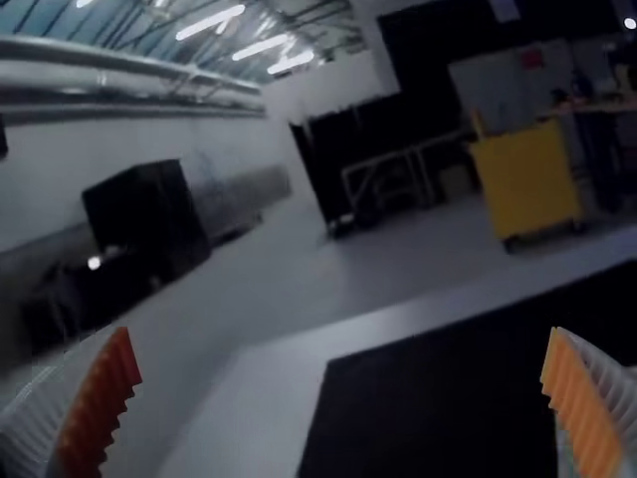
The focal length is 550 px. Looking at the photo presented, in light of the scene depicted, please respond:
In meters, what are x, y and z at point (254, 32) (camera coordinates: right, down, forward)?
(-1.214, -2.954, 6.900)

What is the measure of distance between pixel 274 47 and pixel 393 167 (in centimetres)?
246.0

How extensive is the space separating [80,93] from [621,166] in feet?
17.137

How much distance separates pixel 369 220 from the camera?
6.877m

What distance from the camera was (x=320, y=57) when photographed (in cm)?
691.3

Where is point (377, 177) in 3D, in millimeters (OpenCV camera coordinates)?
(421, -869, 6689)

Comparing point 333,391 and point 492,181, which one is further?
point 492,181

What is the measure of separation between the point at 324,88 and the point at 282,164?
5.051 feet

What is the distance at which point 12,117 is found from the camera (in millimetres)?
3764

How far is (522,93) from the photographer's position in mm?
5282

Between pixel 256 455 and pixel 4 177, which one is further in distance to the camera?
pixel 4 177

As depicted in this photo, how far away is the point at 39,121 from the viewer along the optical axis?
4163 millimetres

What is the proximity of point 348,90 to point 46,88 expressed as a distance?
12.524ft

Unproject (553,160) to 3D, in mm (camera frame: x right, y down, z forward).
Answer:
(1470, -615, 3546)

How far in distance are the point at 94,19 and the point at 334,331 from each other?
18.032ft

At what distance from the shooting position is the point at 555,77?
4.980 m

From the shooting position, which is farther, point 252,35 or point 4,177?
point 252,35

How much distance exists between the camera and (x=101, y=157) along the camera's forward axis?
5054mm

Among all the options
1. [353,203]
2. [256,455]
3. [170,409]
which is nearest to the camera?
[256,455]

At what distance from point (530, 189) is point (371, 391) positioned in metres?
3.205

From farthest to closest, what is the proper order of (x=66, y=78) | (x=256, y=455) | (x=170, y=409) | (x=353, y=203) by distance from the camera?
(x=353, y=203), (x=66, y=78), (x=170, y=409), (x=256, y=455)

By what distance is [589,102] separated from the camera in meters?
3.701

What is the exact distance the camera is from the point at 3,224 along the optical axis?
3.510 meters
